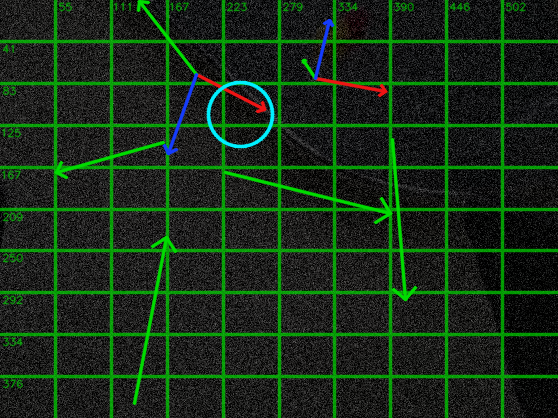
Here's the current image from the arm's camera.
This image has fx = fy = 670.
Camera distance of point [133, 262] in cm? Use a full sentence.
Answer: Seen from the camera, point [133, 262] lies at a depth of 16 cm.
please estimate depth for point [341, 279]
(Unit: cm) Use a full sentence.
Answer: Looking through the camera, point [341, 279] is about 16 cm away.
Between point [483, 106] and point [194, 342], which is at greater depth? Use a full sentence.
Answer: Between point [483, 106] and point [194, 342], the greater distance from the camera belongs to point [483, 106].
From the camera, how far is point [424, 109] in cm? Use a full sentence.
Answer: Judging by eye, point [424, 109] is 20 cm from the camera.
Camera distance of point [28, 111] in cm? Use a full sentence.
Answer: In this image, the depth of point [28, 111] is roughly 19 cm.
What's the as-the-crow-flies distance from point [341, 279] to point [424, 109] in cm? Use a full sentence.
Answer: Between point [341, 279] and point [424, 109], the distance is 7 cm.
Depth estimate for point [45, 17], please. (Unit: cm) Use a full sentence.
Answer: The camera depth at point [45, 17] is 22 cm.
